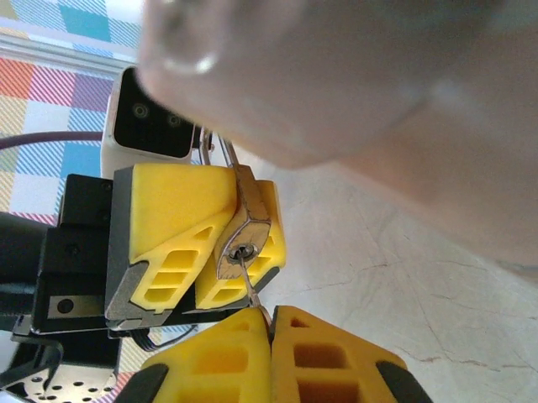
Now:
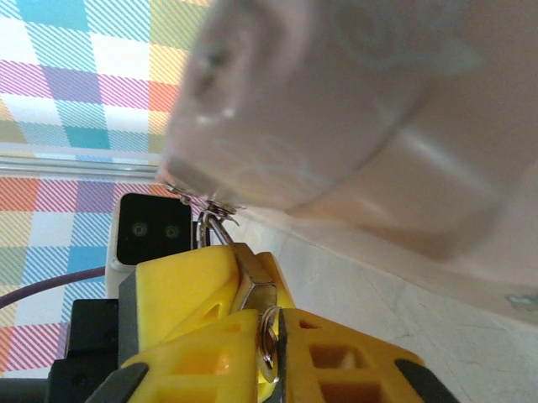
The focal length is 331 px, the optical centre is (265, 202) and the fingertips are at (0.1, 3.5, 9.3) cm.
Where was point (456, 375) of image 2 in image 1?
[424, 307]
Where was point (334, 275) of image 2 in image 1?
[324, 200]
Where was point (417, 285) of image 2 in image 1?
[405, 216]
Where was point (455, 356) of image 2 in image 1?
[427, 289]
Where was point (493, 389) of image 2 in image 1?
[456, 323]
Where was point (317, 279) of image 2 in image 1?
[306, 202]
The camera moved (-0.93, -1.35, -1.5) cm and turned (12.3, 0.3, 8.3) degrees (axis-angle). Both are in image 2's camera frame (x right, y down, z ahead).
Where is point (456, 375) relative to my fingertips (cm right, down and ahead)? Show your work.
Match in image 1: (424, 307)
Lens distortion: small, but there's too little parallax to triangulate reliably
Estimated depth ~ 16.6 cm
Right of the camera ~ 9.7 cm
Down from the camera ~ 8.8 cm
Offset = (right, down, depth) - fingertips = (9.7, 8.8, 16.6) - (0.1, 3.5, 9.3) = (9.6, 5.3, 7.3) cm
Would closing now pinch that exact spot? no
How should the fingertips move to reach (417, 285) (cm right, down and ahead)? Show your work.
Match in image 1: (405, 216)
Lens distortion: small
Without the rotation = (405, 216) rotated by (-12.3, -0.3, -8.3) degrees = (412, 267)
Disparity in y = 267 - 285 = -18 px
Pixels from centre = 267 - 202 = 65 px
Depth = (focal length * move down - pixels from centre * move ahead) / disparity = (331 * (-1.35) - 65 * (-1.5)) / (-18) = (-446.85 - (-97.5)) / (-18) = -349.35 / (-18) = 19.4 cm
Right of the camera = (x - centre x) * depth / focal length = (417 - 265) * 19.4 / 331 = 8.9 cm
Down from the camera = (y - centre y) * depth / focal length = (285 - 202) * 19.4 / 331 = 4.9 cm
Offset = (right, down, depth) - fingertips = (8.9, 4.9, 19.4) - (0.1, 3.5, 9.3) = (8.8, 1.4, 10.1) cm
Would closing now pinch that exact spot? no
